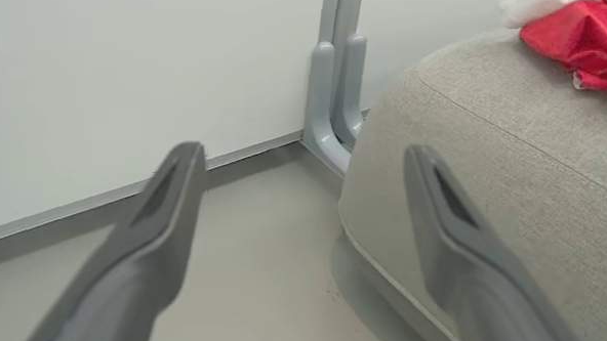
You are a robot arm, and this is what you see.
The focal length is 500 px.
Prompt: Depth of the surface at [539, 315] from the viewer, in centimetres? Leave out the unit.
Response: 7.1

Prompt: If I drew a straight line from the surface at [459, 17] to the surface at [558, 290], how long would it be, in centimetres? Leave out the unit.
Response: 66.2

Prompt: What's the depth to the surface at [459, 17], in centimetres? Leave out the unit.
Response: 92.8

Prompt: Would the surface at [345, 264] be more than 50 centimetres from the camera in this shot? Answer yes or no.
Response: Yes.

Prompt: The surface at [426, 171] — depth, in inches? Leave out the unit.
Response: 3.8

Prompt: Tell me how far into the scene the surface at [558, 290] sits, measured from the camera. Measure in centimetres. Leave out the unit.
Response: 39.6

